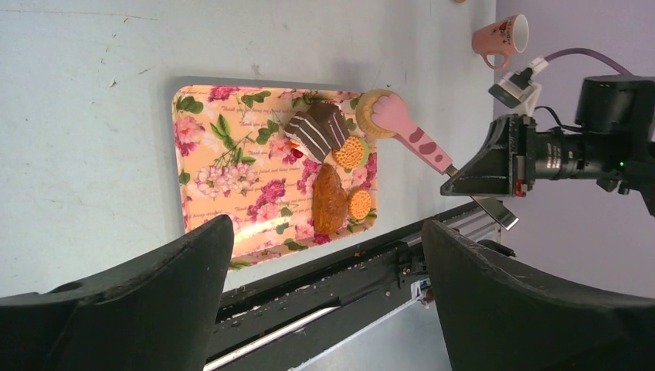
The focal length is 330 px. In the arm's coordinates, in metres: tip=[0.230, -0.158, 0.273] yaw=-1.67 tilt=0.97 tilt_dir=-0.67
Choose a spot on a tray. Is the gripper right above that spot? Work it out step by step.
Tray: pixel (239, 169)
Spot straight below the gripper: (174, 180)
Error right in the picture ≈ 0.073 m
Error up in the picture ≈ 0.008 m
Picture right, in the arm's axes = (cos(yaw), sin(yaw)) = (cos(-1.67), sin(-1.67)) = (-0.099, -0.995)
Picture up, in the arm's axes = (-sin(yaw), cos(yaw)) = (0.995, -0.099)
Move = error right × picture right + error up × picture up = 0.073 × (-0.099, -0.995) + 0.008 × (0.995, -0.099) = (0.001, -0.073) m
Target = tip + move = (0.230, -0.158) + (0.001, -0.073) = (0.231, -0.231) m
Distance to move = √(0.001² + (-0.073)²) = 0.073 m
Lined up (within 0.02 m)? 0.073 ≥ 0.02, so no
